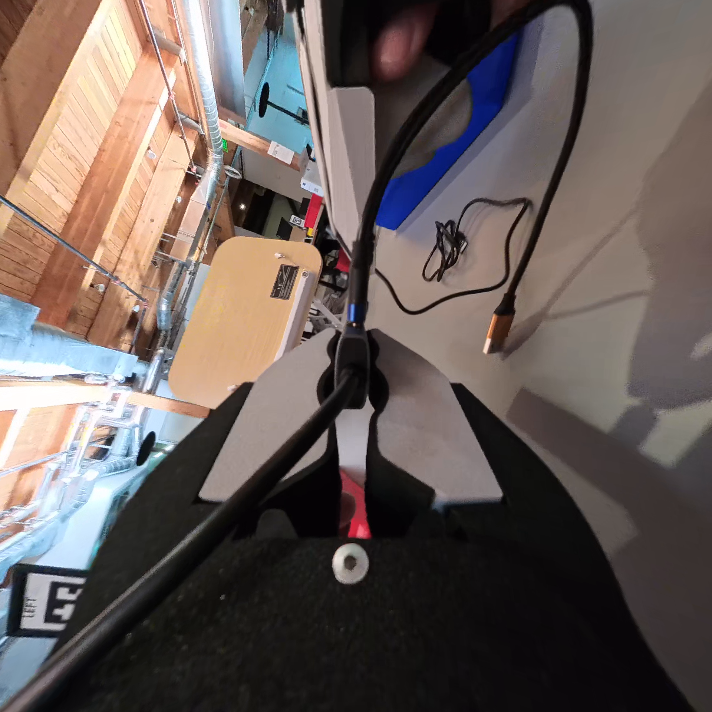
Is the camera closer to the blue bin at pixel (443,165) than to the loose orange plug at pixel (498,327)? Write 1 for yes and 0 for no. 0
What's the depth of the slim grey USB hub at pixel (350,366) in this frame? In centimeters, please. 8.7 centimeters.
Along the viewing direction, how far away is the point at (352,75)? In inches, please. 3.7 inches.
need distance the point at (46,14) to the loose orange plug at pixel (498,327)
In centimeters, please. 454.8 centimeters.
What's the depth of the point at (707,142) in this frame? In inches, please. 5.0 inches.
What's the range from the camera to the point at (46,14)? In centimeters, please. 250.5 centimeters.
